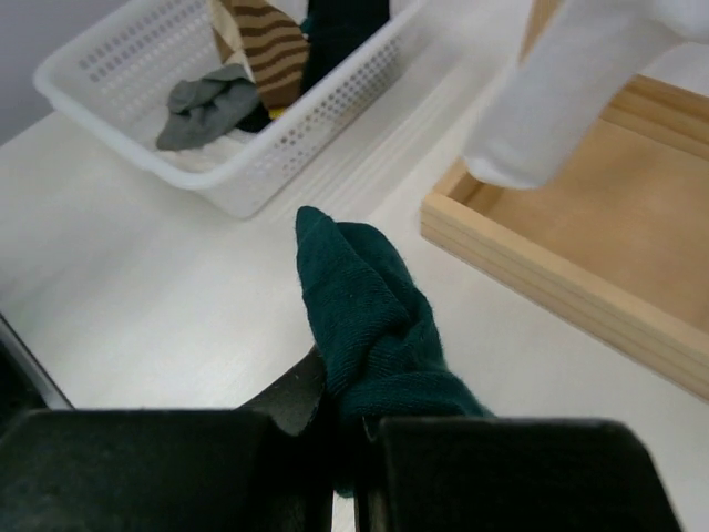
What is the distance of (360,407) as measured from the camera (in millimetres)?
79

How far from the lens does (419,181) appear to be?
42.6 cm

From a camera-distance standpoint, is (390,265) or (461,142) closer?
(390,265)

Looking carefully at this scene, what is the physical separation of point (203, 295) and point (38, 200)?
0.25 metres

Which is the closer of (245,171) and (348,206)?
(245,171)

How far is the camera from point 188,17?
19.05 inches

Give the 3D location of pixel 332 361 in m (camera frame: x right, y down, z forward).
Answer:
(-0.005, 0.020, 0.094)

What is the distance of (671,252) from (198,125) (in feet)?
1.52

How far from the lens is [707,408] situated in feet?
0.98

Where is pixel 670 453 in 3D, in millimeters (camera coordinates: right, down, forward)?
(212, 123, 287)

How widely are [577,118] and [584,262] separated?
156 mm

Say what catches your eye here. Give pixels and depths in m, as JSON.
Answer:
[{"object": "teal sock", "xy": [371, 321], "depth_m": 0.094}]

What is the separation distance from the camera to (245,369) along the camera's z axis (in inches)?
13.65

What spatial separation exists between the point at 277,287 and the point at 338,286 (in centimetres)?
28.7

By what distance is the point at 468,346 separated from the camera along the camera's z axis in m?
0.34

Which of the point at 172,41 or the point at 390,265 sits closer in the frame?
the point at 390,265

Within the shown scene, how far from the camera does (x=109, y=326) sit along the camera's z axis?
1.244 feet

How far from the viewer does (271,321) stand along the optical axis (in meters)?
0.37
